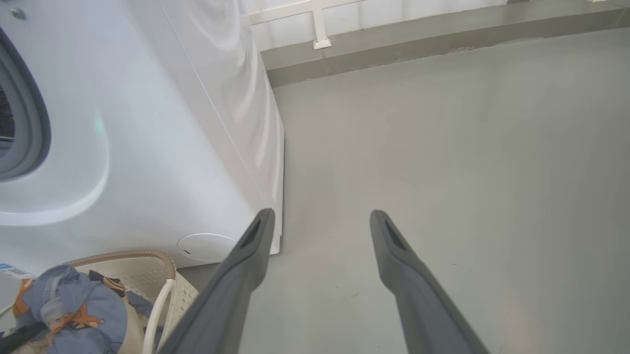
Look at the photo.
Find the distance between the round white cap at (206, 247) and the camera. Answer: Its depth is about 16.0 in.
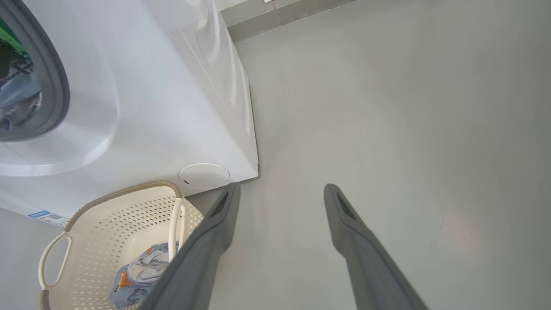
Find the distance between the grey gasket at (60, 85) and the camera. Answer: Its depth is about 10.5 in.
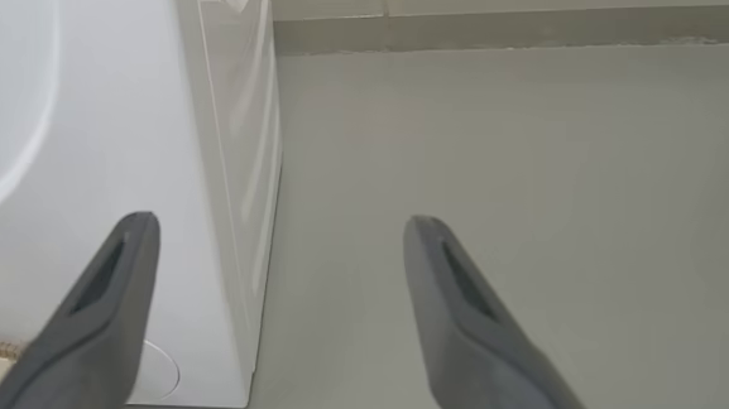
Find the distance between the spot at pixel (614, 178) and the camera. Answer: Its depth is about 32.7 in.
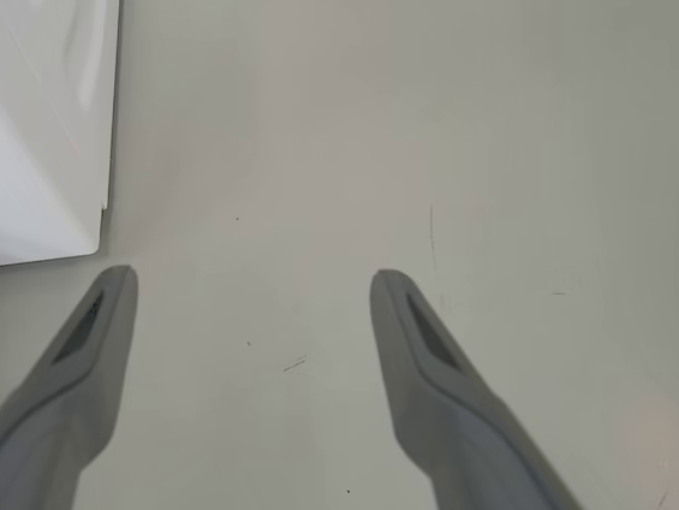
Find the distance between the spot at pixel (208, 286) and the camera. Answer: Its depth is about 15.6 in.
